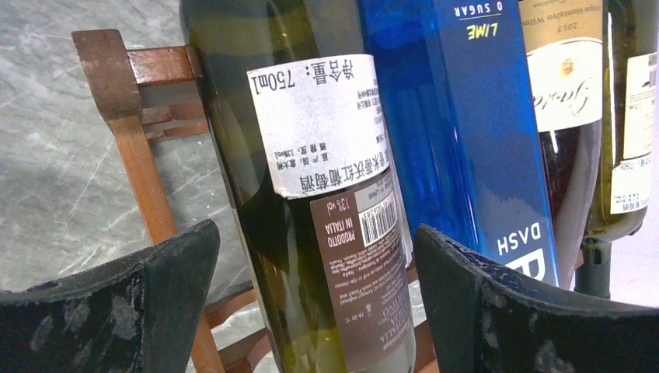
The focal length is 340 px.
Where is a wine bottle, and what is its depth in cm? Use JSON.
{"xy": [289, 83], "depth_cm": 10.9}
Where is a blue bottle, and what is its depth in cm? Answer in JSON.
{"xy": [444, 43], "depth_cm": 15.2}
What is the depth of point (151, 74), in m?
0.131
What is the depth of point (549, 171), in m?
0.220
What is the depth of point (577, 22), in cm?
19.4
